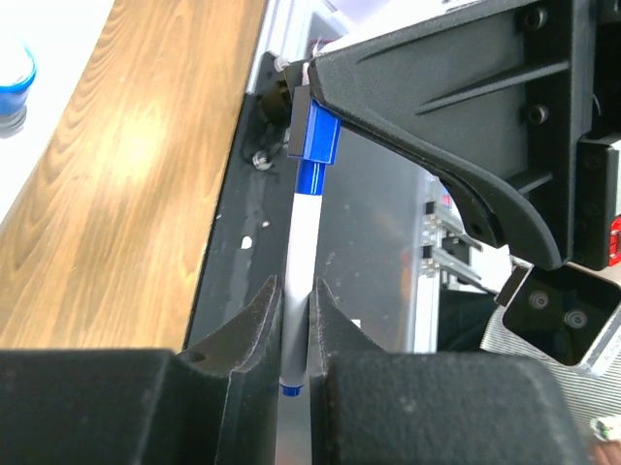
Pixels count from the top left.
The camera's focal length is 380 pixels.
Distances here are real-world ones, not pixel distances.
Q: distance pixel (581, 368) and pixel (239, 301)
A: They're about 42.4 cm apart.
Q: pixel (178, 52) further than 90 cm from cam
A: No
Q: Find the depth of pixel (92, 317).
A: It's about 39.9 cm away.
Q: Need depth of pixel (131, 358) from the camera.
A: Close to 3.4 cm.
